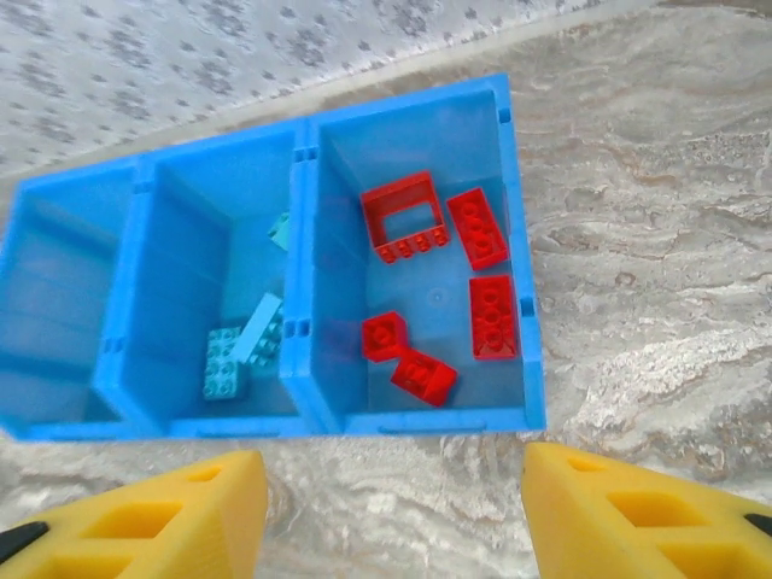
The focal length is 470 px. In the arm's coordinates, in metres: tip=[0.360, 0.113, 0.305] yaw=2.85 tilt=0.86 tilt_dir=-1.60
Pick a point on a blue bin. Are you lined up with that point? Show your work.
Blue bin: pixel (138, 253)
Spot straight below the gripper: (505, 472)
Gap right in the picture ≈ -0.259 m
Gap up in the picture ≈ 0.167 m
Picture right, in the arm's axes = (cos(yaw), sin(yaw)) = (cos(2.85), sin(2.85)) = (-0.958, 0.287)
Picture up, in the arm's axes = (-sin(yaw), cos(yaw)) = (-0.287, -0.958)
Move = gap right · picture right + gap up · picture up = -0.259 · (-0.958, 0.287) + 0.167 · (-0.287, -0.958) = (0.200, -0.234) m
New position = tip + move = (0.360, 0.113) + (0.200, -0.234) = (0.560, -0.121) m
Length of the move = √(0.200² + (-0.234)²) = 0.308 m
Lined up (within 0.02 m)? 0.308 ≥ 0.02, so no
